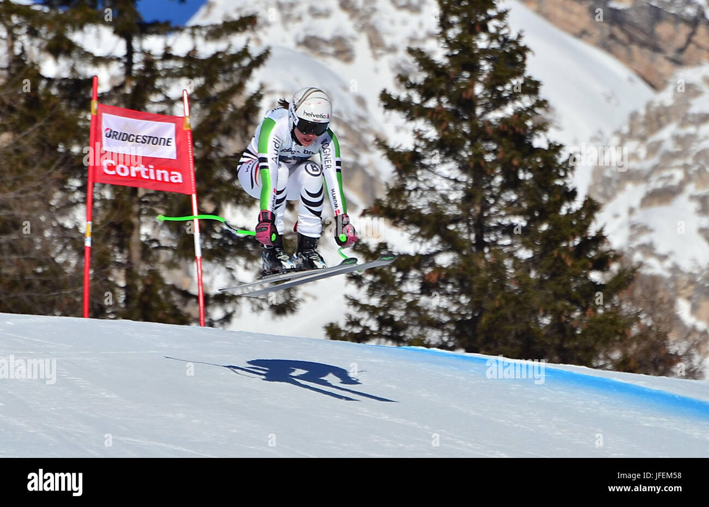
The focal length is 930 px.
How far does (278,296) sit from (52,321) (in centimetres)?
1167

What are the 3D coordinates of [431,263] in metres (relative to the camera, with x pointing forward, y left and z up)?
(21.70, -1.80, -0.24)

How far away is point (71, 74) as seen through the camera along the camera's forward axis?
21.0 metres

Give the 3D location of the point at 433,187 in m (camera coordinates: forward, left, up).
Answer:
(22.05, -1.86, 1.57)

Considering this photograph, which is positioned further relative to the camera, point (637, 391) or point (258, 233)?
point (637, 391)

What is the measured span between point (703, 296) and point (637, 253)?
37.3 feet

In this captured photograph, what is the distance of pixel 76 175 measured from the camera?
20.9 meters

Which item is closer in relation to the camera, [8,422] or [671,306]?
[8,422]

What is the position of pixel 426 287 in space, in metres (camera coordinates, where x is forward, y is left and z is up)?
(21.55, -1.67, -0.78)

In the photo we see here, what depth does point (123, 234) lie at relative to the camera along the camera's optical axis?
20.3m

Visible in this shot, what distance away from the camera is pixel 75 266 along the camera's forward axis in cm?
2145

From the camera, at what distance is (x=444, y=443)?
19.6ft

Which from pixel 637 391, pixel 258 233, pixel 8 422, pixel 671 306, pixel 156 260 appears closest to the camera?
pixel 8 422

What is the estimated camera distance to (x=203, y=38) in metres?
21.2

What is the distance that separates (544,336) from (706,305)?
48.4m

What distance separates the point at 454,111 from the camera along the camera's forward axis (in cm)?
2264

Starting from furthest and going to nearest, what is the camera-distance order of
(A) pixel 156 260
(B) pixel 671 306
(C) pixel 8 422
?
(B) pixel 671 306 > (A) pixel 156 260 > (C) pixel 8 422

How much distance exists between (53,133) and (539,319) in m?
11.8

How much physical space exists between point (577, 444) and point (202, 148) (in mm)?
15441

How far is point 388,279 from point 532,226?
12.0 feet

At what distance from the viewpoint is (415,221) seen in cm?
2142

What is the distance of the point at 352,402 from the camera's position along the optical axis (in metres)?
7.06

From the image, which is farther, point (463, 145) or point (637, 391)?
point (463, 145)
